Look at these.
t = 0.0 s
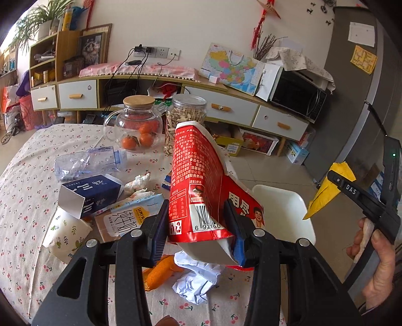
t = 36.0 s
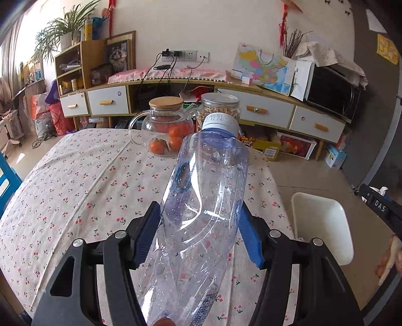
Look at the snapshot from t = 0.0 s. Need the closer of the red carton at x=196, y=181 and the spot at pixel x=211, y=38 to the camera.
The red carton at x=196, y=181.
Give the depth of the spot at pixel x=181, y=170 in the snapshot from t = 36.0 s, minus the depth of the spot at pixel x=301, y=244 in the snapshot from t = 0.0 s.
5.7cm.
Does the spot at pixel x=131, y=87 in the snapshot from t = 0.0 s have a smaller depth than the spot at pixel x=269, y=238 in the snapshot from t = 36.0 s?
Nope.
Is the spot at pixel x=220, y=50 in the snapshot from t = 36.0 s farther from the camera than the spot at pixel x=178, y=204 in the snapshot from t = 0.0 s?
Yep.
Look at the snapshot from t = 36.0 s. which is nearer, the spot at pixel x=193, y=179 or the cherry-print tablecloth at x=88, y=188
The spot at pixel x=193, y=179.
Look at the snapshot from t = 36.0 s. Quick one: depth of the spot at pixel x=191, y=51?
87.7cm.
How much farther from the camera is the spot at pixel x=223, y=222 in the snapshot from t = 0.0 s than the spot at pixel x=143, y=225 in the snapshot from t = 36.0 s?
2.0cm.
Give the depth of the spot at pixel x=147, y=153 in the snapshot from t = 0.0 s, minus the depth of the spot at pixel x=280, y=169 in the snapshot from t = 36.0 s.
-47.8cm.
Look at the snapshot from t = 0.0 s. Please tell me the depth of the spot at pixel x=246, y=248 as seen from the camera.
6.8cm.
